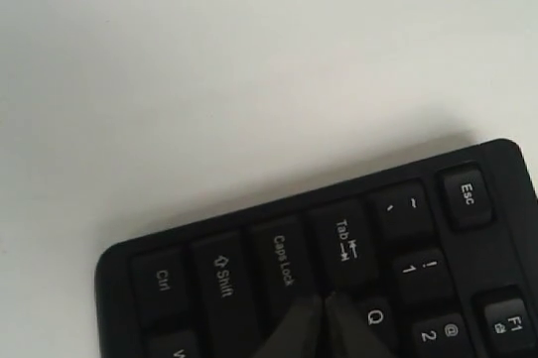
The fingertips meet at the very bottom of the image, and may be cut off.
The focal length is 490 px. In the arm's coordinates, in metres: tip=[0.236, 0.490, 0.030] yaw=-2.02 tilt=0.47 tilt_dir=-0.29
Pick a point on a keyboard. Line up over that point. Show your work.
Keyboard: pixel (435, 243)
Spot straight below the gripper: (329, 334)
Offset right in the picture ≈ 0.031 m
Offset up in the picture ≈ 0.030 m
Picture right, in the arm's axes = (cos(yaw), sin(yaw)) = (cos(-2.02), sin(-2.02)) = (-0.434, -0.901)
Picture up, in the arm's axes = (-sin(yaw), cos(yaw)) = (0.901, -0.434)
Move = offset right × picture right + offset up × picture up = 0.031 × (-0.434, -0.901) + 0.030 × (0.901, -0.434) = (0.014, -0.041) m
New position = tip + move = (0.236, 0.490) + (0.014, -0.041) = (0.250, 0.449) m
Distance to move = √(0.014² + (-0.041)²) = 0.043 m
Already lined up (within 0.02 m)? 0.043 ≥ 0.02, so no
